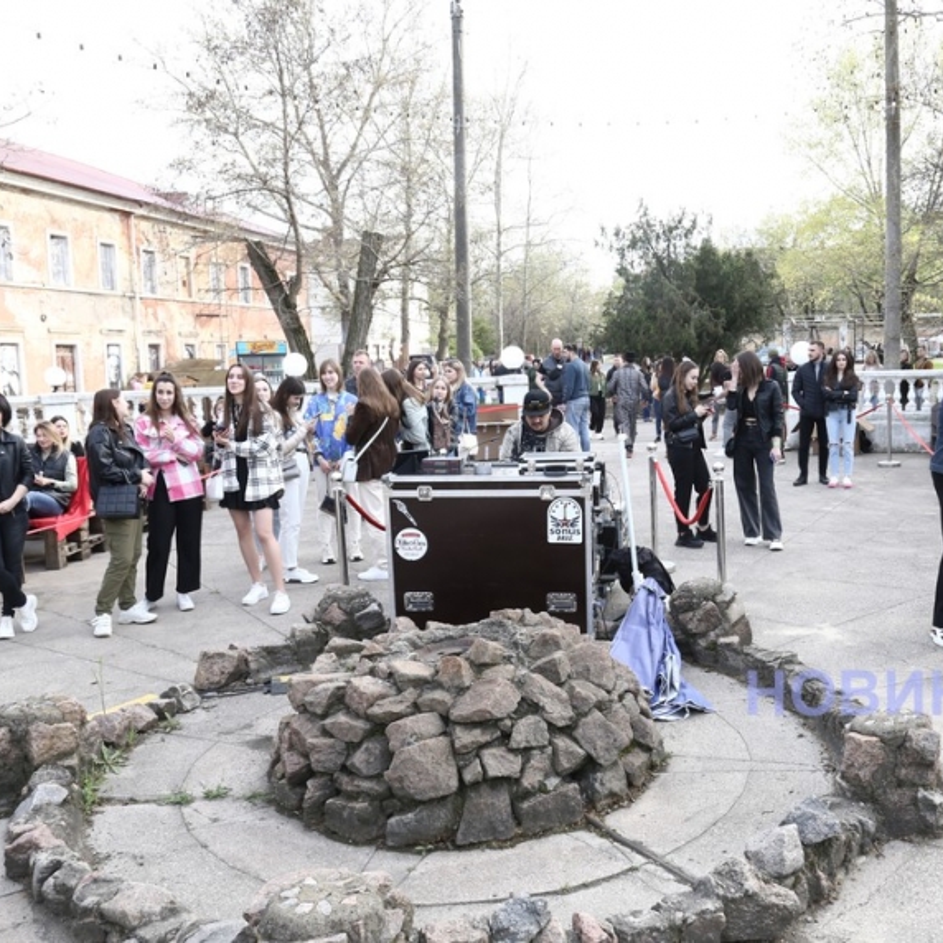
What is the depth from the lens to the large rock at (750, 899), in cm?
331.6
